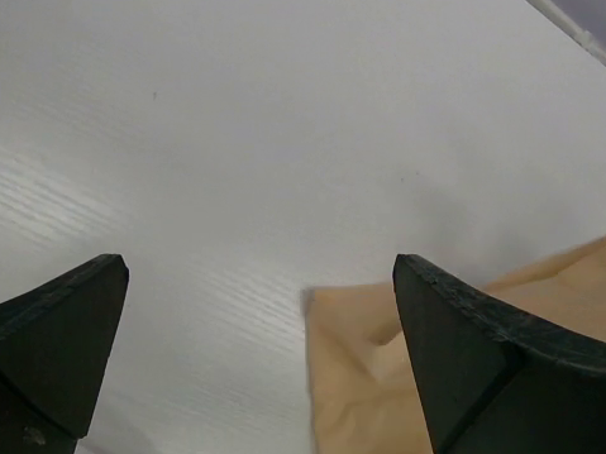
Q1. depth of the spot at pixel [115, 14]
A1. 0.284 meters

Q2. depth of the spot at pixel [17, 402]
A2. 0.088 meters

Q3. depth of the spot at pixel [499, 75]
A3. 0.407 meters

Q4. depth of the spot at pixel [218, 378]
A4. 0.300 meters

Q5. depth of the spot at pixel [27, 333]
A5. 0.092 meters

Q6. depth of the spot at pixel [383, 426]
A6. 0.346 meters

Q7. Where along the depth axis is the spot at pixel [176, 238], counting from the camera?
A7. 0.293 meters

